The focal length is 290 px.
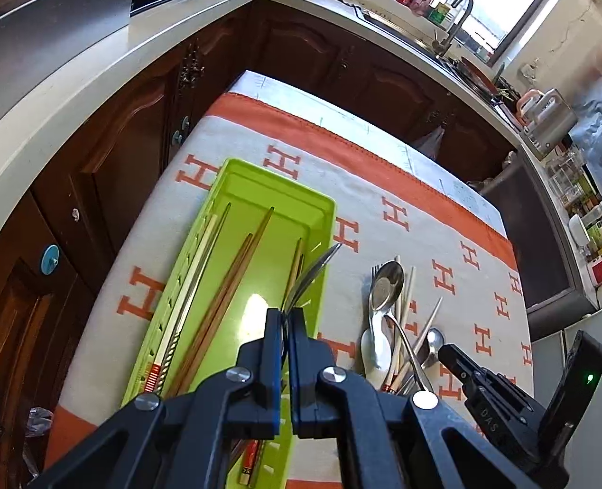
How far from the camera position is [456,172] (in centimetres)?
106.0

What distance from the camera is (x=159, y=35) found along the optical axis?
25.6 centimetres

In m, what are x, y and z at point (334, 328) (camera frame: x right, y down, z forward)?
(0.034, 0.082, 0.276)

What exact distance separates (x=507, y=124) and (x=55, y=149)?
4.377 ft

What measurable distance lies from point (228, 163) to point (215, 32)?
1.597 feet

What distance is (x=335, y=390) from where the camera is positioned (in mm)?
73

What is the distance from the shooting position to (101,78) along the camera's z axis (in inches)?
7.62

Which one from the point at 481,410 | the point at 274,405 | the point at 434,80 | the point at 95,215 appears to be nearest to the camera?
the point at 274,405

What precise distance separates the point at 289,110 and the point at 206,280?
0.317 meters

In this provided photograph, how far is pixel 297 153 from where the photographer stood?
1.242ft

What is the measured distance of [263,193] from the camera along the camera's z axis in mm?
294

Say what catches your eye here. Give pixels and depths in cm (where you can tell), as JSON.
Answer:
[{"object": "metal spoon", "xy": [310, 276]}, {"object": "green tray", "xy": [313, 217], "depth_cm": 30.9}]

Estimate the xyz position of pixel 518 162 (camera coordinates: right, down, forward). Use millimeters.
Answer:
(860, -315, 877)

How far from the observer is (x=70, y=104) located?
16.6 centimetres

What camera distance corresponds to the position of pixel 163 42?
0.920ft

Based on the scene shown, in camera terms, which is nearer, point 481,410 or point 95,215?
point 481,410

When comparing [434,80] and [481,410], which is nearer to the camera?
[481,410]

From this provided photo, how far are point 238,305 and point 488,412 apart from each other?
0.721 ft
